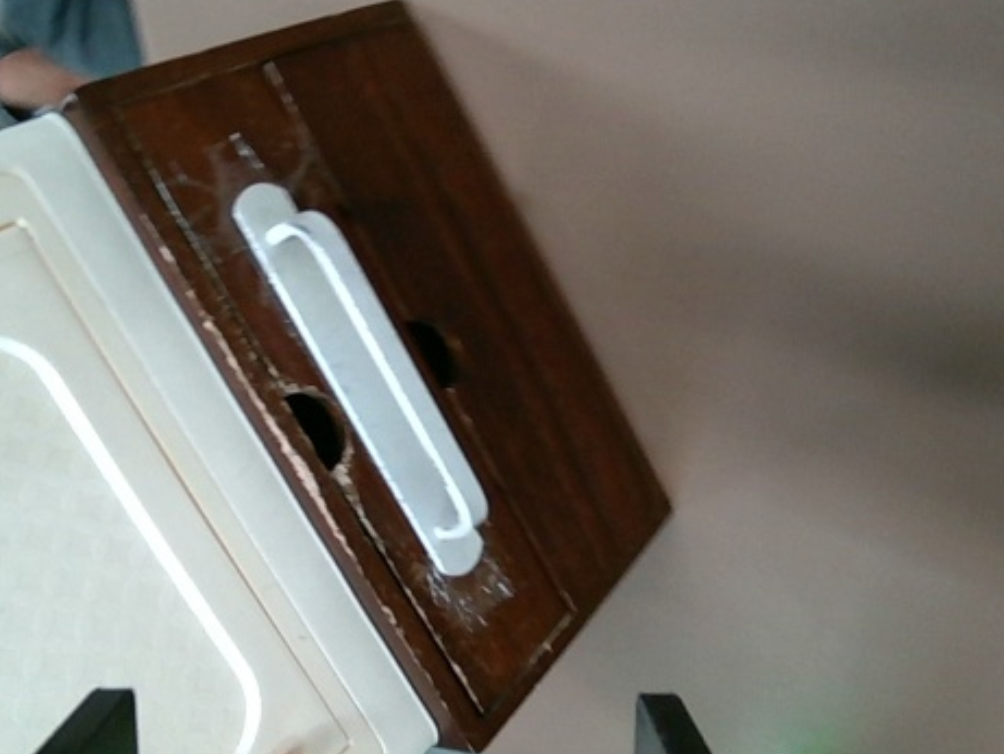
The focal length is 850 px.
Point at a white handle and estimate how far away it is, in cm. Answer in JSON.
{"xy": [310, 264], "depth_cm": 38.3}
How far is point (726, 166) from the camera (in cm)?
40.2
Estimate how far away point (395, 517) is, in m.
0.400
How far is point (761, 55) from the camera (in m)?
0.366
